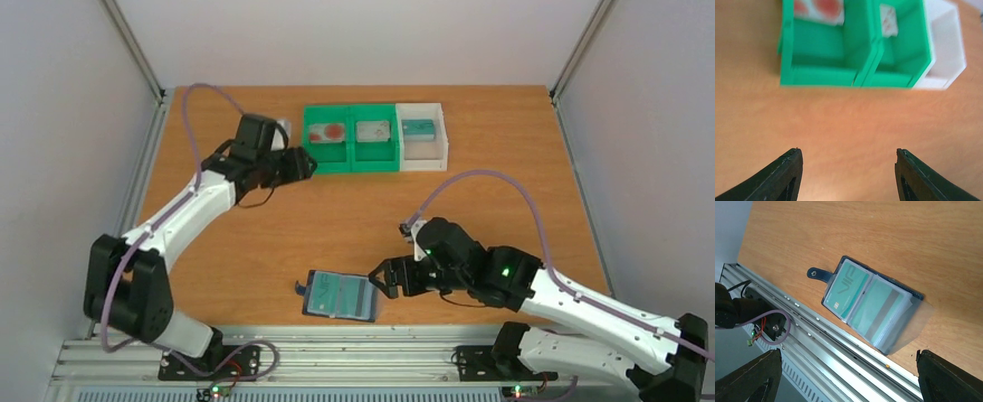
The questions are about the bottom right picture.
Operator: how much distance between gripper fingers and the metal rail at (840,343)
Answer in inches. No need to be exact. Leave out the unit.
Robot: 9
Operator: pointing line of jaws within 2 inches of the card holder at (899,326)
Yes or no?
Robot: no
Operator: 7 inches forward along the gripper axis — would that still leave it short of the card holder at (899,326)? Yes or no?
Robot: no
